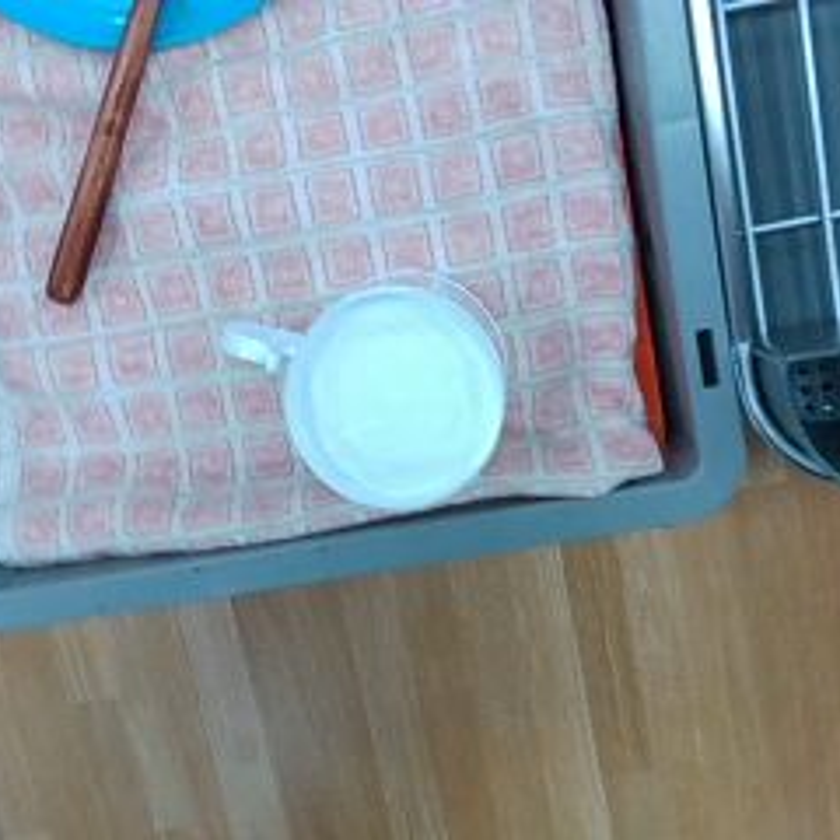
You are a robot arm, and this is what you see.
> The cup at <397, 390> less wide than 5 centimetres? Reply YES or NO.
NO.
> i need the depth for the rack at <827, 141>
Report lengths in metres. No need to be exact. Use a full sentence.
The rack at <827, 141> sits 0.43 metres from the camera.
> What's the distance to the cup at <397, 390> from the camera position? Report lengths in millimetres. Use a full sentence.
The z-distance from the camera to the cup at <397, 390> is 321 millimetres.
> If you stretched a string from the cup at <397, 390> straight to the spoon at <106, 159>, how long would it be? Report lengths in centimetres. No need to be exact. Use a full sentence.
The spoon at <106, 159> lies at a distance from the cup at <397, 390> of about 14 centimetres.
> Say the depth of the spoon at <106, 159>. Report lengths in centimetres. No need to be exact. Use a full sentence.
In camera coordinates, the spoon at <106, 159> has a depth of 38 centimetres.
